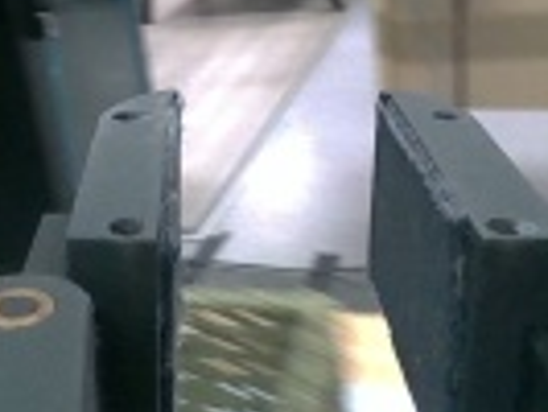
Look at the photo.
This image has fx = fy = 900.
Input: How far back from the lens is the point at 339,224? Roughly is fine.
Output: 73 in.
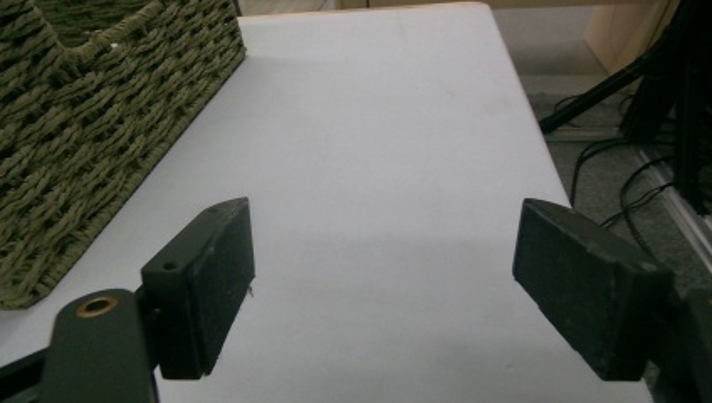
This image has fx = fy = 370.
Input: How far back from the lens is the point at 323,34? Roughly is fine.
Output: 14 in.
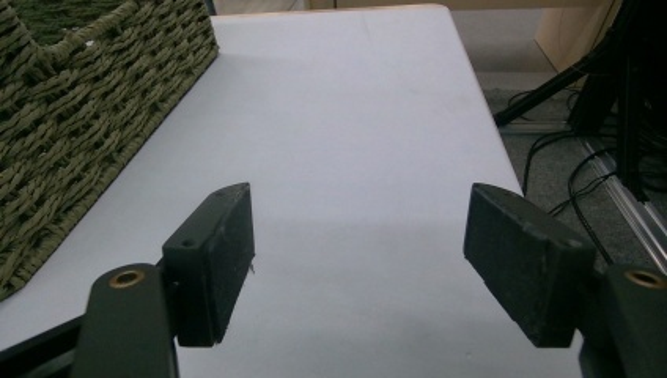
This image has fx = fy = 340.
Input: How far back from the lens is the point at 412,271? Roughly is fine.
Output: 6 in.
